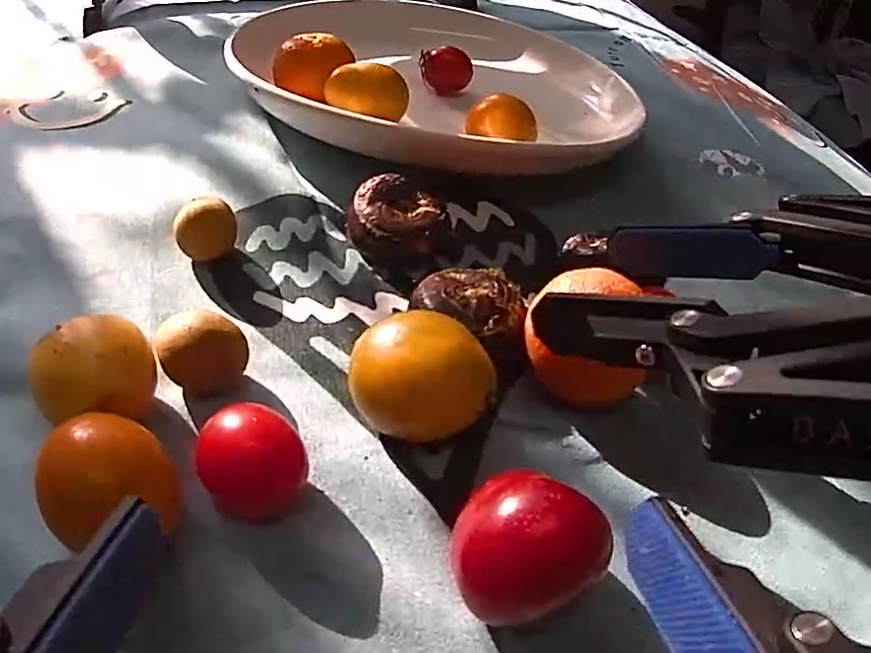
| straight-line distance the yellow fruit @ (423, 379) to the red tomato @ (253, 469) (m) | 0.05 |
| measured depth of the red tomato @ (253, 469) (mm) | 147 |
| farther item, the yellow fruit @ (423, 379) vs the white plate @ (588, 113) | white plate |
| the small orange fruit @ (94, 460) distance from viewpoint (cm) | 13 |
